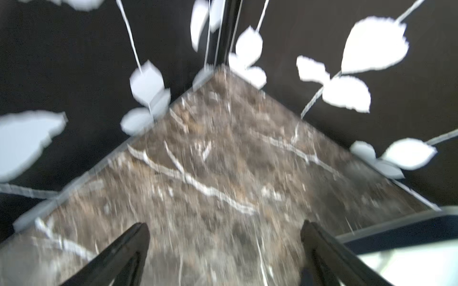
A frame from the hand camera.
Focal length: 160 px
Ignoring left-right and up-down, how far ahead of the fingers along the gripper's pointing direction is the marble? 20.4 cm
